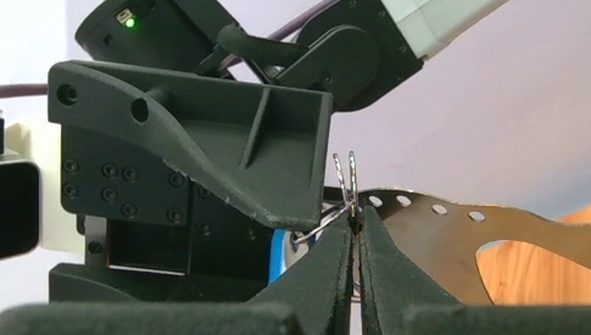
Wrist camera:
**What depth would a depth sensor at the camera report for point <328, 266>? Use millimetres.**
The depth is 100 mm.

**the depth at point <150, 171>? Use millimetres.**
Maybe 212 mm.

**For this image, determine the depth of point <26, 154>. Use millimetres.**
Somewhere near 235 mm.

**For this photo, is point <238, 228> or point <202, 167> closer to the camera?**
Going with point <202, 167>.

